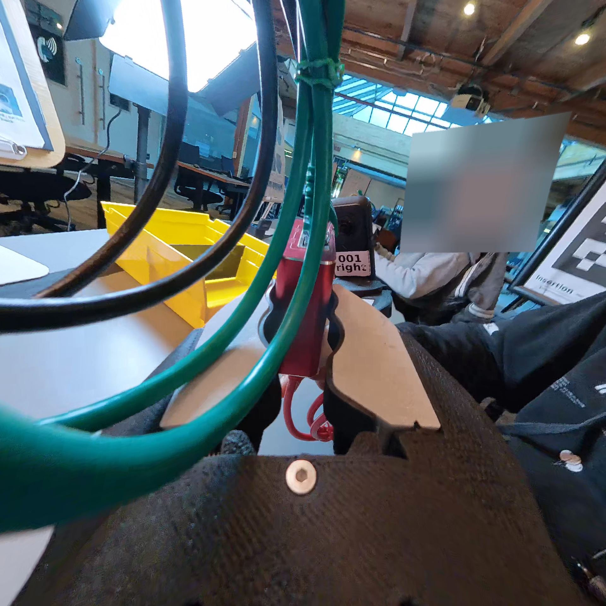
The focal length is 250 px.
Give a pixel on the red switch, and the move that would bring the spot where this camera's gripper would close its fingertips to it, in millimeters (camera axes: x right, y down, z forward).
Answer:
(314,335), offset (6, 24, -25)

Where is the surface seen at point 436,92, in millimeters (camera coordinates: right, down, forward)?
(2142, -3371, 4074)

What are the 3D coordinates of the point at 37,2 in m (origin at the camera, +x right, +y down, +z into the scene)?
(-3.333, -3.773, 3.187)

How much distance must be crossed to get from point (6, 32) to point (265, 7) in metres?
0.497

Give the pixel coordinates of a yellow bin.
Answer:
(183, 249)

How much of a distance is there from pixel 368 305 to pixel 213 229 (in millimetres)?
559

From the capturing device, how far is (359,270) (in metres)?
0.269

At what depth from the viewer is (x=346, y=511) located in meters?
0.045

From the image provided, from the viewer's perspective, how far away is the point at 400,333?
0.305ft

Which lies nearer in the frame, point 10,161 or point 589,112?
point 10,161

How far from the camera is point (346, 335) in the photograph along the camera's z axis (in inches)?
3.61

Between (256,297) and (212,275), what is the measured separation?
1.525 ft

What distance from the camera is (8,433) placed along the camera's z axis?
3.3 centimetres

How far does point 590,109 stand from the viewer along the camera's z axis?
361.4 cm

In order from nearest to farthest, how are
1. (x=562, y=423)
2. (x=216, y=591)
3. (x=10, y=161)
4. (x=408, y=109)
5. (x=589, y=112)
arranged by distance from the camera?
(x=216, y=591) < (x=562, y=423) < (x=10, y=161) < (x=589, y=112) < (x=408, y=109)

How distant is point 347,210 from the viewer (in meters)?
0.236

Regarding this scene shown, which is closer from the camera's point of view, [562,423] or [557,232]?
[562,423]

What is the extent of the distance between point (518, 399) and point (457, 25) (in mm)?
5149

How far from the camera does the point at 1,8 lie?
1.011 ft
